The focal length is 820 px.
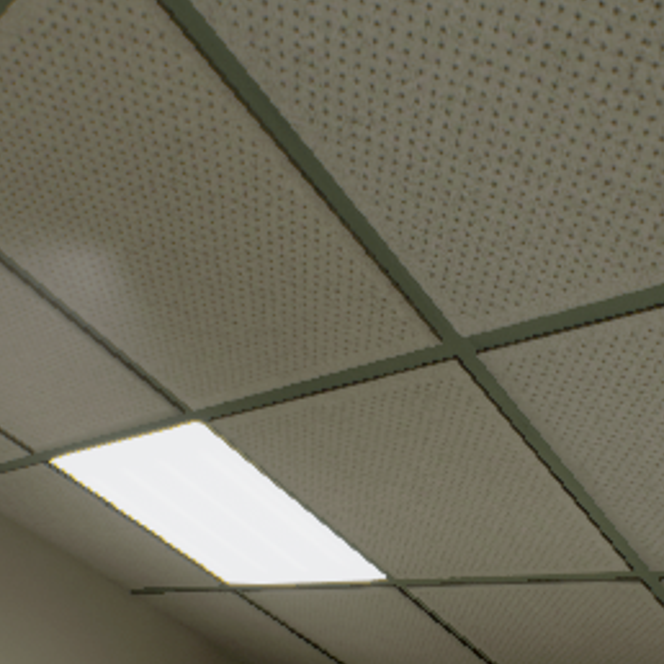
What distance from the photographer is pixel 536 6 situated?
4.10 feet

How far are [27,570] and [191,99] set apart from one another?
3.04m

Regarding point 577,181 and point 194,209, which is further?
point 194,209

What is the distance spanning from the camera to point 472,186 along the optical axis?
1510mm

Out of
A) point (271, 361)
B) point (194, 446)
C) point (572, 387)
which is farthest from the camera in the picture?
point (194, 446)

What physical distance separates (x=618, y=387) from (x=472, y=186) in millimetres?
552

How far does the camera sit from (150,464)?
2.91m

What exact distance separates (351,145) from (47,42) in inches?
22.5

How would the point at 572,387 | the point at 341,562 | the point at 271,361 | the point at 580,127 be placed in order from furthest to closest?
the point at 341,562 → the point at 271,361 → the point at 572,387 → the point at 580,127

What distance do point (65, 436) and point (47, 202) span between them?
47.2 inches

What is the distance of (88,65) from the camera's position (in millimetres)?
1676

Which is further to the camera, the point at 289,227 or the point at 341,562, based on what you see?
the point at 341,562

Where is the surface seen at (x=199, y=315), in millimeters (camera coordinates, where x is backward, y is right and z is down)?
(-2122, -313, -20)

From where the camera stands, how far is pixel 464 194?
153 cm

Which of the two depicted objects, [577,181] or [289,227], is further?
[289,227]

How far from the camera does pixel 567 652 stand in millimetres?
2848

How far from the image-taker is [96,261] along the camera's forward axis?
212cm

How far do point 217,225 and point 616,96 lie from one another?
876mm

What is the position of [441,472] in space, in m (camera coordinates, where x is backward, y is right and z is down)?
(-2.24, 0.31, 0.39)

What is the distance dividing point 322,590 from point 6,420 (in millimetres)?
1326

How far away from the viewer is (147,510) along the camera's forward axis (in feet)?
10.7

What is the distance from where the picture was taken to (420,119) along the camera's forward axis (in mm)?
1458

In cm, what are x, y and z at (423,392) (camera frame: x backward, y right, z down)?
(-200, 23, 16)
